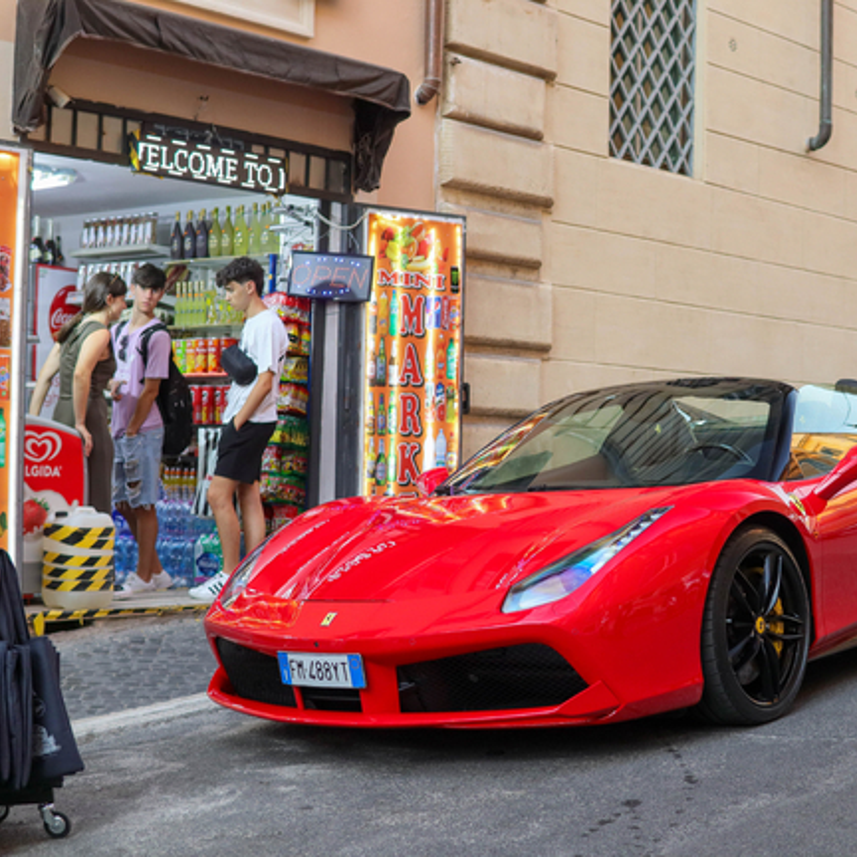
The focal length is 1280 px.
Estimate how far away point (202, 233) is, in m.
9.266
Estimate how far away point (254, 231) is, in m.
8.758
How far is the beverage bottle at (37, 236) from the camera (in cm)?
1023.4
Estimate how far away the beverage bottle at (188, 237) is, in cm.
935.9
